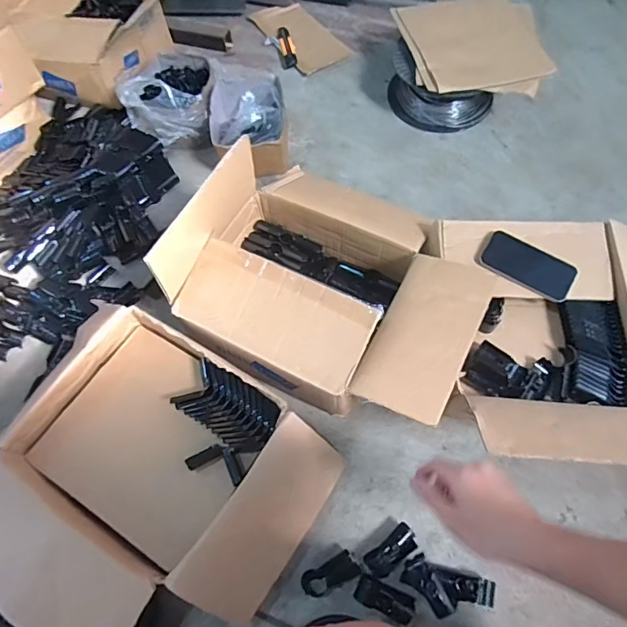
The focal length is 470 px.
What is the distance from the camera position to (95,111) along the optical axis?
111.1 cm

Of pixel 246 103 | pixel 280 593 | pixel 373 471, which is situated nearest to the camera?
pixel 280 593

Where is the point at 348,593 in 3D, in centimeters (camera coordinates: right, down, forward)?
(5.1, 40.0, 67.3)

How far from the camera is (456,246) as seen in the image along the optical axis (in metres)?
0.785

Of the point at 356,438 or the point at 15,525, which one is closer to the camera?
the point at 15,525

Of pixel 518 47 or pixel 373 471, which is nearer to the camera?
pixel 373 471

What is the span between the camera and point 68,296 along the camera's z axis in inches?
35.10

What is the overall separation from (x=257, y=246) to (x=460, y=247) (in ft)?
1.196

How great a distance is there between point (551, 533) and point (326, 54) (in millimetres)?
1140

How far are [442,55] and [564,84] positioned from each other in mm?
349

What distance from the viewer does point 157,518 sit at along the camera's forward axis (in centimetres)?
67.0

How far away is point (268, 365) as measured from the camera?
2.360 ft

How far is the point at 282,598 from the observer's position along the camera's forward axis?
68.8 cm

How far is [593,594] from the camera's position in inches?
16.06

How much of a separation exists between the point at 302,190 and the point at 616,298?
56.3 cm

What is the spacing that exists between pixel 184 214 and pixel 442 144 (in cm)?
64.5

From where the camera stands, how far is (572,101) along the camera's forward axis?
1.110 meters

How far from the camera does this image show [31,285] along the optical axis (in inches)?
36.84

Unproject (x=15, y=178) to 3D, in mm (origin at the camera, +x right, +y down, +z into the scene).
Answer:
(-669, -304, 1057)

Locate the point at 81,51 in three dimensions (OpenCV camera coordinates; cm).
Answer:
(-51.7, -58.4, 104.8)

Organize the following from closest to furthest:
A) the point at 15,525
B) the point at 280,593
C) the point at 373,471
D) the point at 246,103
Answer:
the point at 15,525 → the point at 280,593 → the point at 373,471 → the point at 246,103

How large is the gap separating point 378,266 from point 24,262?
695 mm

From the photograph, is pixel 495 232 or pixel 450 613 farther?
pixel 495 232
